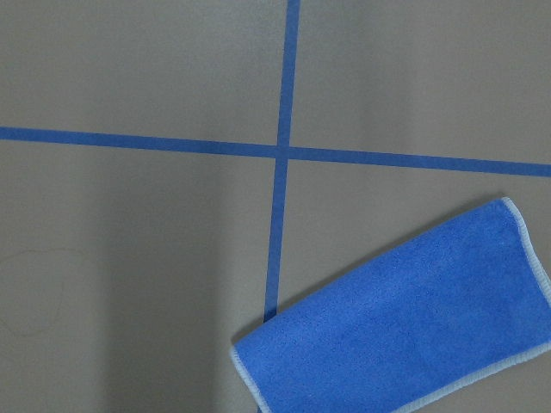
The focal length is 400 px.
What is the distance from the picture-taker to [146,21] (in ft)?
1.035

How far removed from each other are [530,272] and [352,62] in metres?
0.222

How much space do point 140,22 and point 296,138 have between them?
0.154m

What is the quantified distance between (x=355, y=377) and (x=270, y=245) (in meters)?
0.127

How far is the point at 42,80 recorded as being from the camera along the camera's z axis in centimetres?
31.6

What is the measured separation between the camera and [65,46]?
31.6cm

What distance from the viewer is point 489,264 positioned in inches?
12.59

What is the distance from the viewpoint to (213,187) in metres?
0.319

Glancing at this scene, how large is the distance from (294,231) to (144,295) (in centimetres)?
13.2

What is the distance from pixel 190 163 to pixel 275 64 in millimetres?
104

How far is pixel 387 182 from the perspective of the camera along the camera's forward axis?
32.1 centimetres

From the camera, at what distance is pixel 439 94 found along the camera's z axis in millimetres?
318

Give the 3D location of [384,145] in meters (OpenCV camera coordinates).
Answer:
(0.086, -0.048, 0.319)

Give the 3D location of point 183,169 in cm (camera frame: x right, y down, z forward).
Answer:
(-7.4, -2.9, 31.9)

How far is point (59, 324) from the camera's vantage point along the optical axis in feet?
1.056

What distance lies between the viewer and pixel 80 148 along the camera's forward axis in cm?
31.8

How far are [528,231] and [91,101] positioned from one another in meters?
0.367

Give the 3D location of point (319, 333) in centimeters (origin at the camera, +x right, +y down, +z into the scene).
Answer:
(3.5, 10.3, 31.9)
